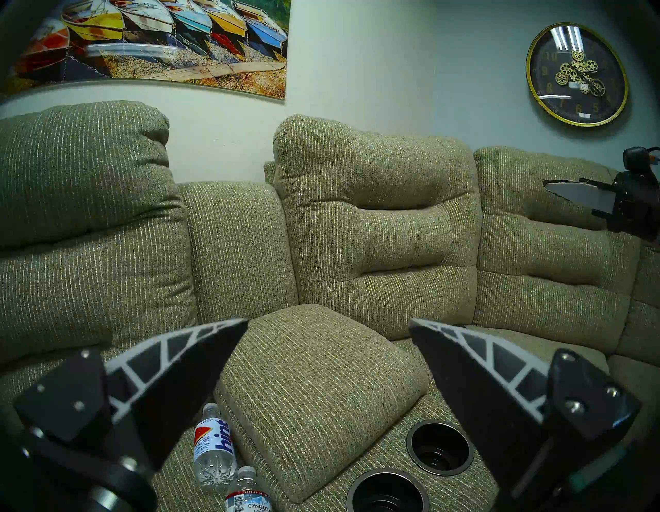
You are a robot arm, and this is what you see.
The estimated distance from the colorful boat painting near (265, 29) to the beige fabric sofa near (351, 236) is 85.6 cm.
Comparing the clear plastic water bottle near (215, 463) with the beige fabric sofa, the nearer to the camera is the clear plastic water bottle.
